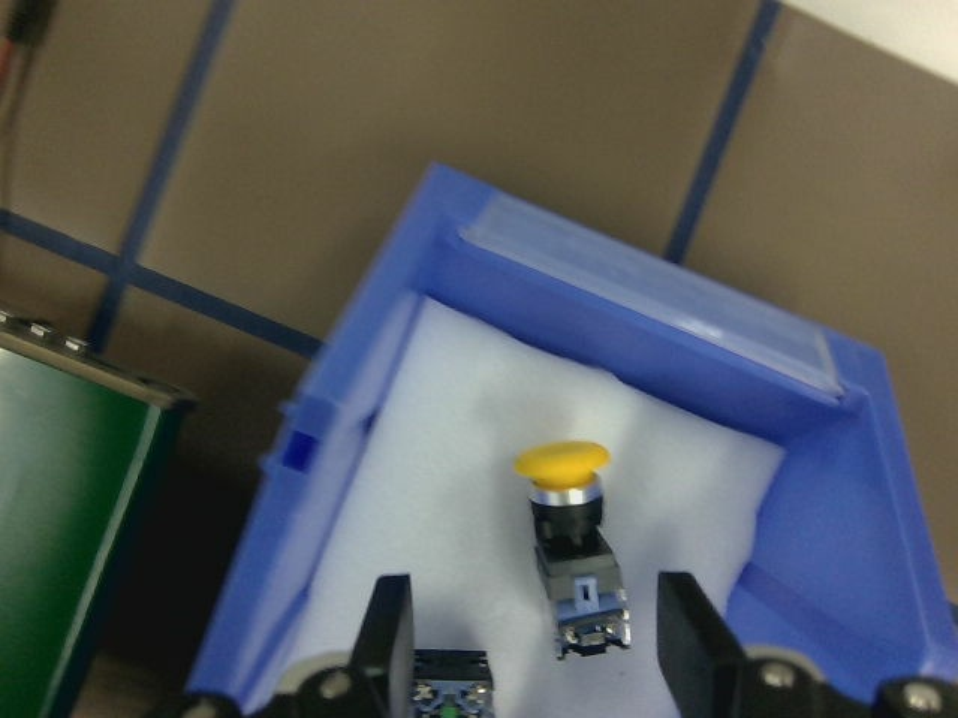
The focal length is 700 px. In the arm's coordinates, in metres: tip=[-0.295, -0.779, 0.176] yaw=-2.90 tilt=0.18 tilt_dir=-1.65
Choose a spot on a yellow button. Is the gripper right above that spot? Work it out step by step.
Yellow button: at (565, 521)
Spot straight below the gripper: (492, 512)
Error right in the image ≈ 0.026 m
Error up in the image ≈ 0.001 m
Image right, in the arm's axes = (cos(yaw), sin(yaw)) = (cos(-2.90), sin(-2.90)) = (-0.971, -0.239)
Image up, in the arm's axes = (-sin(yaw), cos(yaw)) = (0.239, -0.971)
Move = error right × image right + error up × image up = 0.026 × (-0.971, -0.239) + 0.001 × (0.239, -0.971) = (-0.025, -0.007) m
Goal = tip + move = (-0.295, -0.779) + (-0.025, -0.007) = (-0.320, -0.786) m
Distance to move = √((-0.025)² + (-0.007)²) = 0.026 m
Lined up (within 0.02 m)? 0.026 ≥ 0.02, so no
